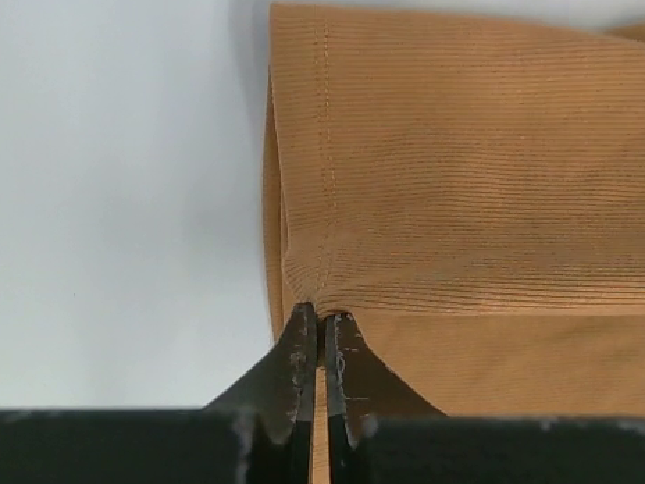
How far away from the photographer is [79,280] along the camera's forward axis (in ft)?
0.615

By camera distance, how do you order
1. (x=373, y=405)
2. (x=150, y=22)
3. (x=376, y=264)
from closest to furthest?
(x=373, y=405) → (x=376, y=264) → (x=150, y=22)

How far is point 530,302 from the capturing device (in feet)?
0.474

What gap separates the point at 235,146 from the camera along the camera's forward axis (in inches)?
7.03

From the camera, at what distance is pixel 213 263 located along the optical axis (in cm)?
18.6

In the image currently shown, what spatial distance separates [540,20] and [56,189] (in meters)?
0.166

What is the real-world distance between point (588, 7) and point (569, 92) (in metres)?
0.041

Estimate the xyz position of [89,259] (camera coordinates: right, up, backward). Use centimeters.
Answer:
(-8.0, -0.6, -18.6)

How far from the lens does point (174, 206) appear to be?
18.2 cm

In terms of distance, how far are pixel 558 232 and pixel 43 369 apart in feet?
0.582

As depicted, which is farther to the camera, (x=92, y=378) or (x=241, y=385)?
(x=92, y=378)

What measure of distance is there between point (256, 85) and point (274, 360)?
104 mm

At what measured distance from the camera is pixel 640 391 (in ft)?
0.592

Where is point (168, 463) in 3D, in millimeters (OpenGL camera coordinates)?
(-9, -13, -32)

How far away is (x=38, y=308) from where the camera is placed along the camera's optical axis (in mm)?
189

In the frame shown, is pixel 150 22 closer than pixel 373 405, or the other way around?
pixel 373 405

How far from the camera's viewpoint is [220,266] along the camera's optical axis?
186mm
